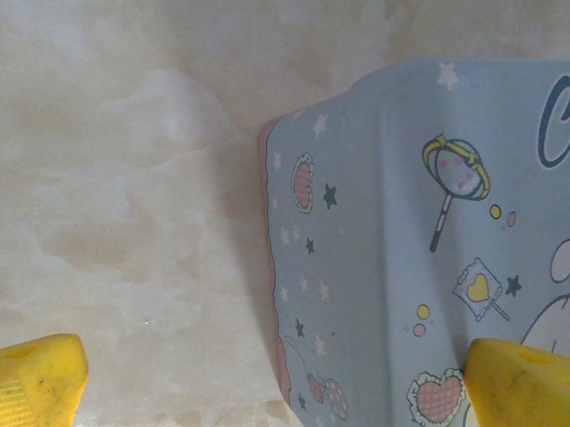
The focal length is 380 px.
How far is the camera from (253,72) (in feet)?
0.466

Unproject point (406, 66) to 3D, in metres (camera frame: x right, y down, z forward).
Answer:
(0.025, -0.030, 0.078)

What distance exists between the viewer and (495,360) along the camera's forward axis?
0.267 feet

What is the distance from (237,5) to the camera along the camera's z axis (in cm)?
13.8

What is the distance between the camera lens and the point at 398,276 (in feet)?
0.271

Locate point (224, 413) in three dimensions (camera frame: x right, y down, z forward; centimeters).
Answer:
(-2.4, 8.0, 14.9)

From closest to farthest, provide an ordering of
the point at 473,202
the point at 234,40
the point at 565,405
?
the point at 565,405 → the point at 473,202 → the point at 234,40

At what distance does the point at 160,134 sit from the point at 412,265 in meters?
0.094

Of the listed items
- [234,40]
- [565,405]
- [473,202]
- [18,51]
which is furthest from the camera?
[234,40]

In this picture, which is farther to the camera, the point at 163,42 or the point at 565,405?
the point at 163,42

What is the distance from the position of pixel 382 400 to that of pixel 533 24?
0.689ft

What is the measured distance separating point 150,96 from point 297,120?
2.08 inches

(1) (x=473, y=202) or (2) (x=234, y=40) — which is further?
(2) (x=234, y=40)

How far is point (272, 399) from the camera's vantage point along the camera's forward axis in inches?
6.20

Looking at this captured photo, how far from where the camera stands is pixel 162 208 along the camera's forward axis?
133 mm

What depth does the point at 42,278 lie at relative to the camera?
0.119 metres

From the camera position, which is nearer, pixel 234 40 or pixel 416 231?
pixel 416 231

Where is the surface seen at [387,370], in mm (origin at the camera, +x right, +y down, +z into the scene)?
(23, 35, 85)

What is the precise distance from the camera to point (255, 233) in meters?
0.148

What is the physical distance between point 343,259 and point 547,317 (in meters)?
0.061

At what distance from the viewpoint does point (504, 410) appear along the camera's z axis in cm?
7.9

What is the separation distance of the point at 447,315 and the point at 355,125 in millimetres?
49

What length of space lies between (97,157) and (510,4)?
0.207 m
